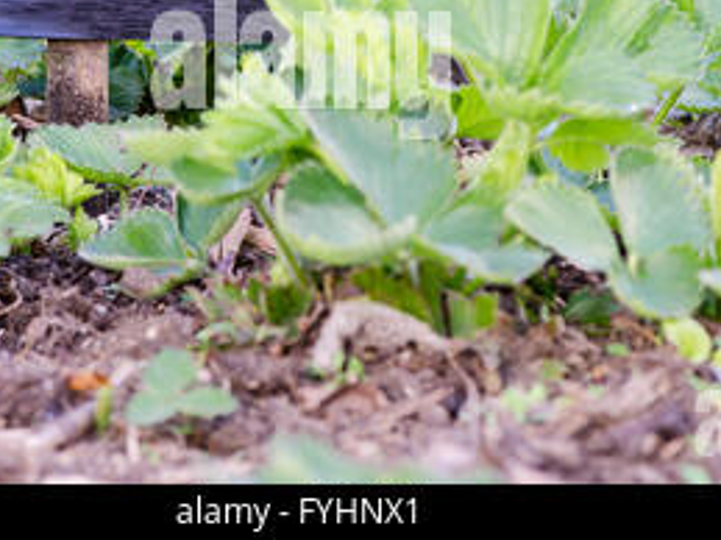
What's the camera depth reading for the wooden stake? In inches, please. Round it. Tell me briefly. Answer: About 54 inches.
Give an estimate of the distance between the leaf stem seen at 282,240 and the wooden stake seen at 76,82. In inches, please. Round it. Tell me briefly. Answer: That's roughly 11 inches.
Checking: how far is the leaf stem seen at 282,240 from my camera right now? In inches, please. Round it. Tell me briefly. Answer: It's 45 inches away.
Estimate how far from the lens pixel 627,413 is. In inches, please. Round it. Tell me briefly. Answer: Somewhere near 43 inches.
How far do you reckon pixel 627,413 is from pixel 132,349? In inches, please. Round it. Tell me briefly. Answer: Straight line: 10 inches.
What's the 3D distance pixel 661,374 to pixel 379,313? In inches, please. Round it. Tell me briefly. Answer: They're about 5 inches apart.
